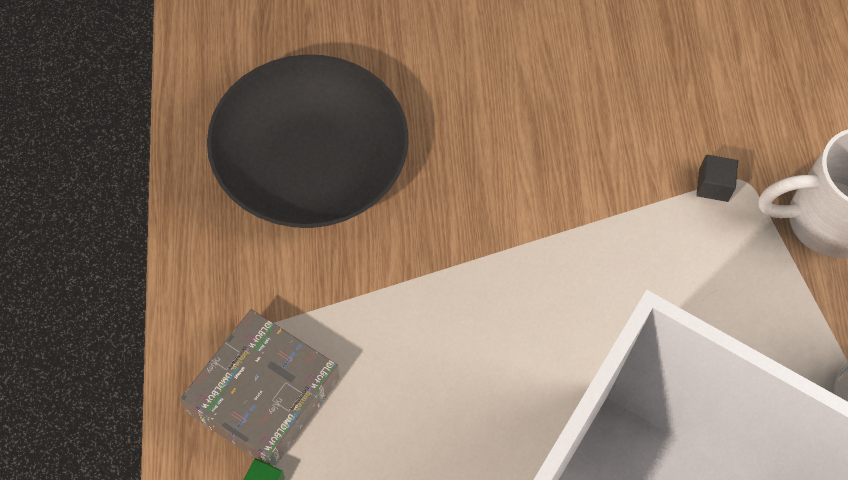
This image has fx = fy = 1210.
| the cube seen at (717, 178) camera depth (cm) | 93.3 |
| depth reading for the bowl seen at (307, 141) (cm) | 96.1 |
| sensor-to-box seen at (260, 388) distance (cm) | 84.2 |
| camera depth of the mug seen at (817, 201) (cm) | 89.4 |
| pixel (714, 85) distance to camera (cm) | 100.1 |
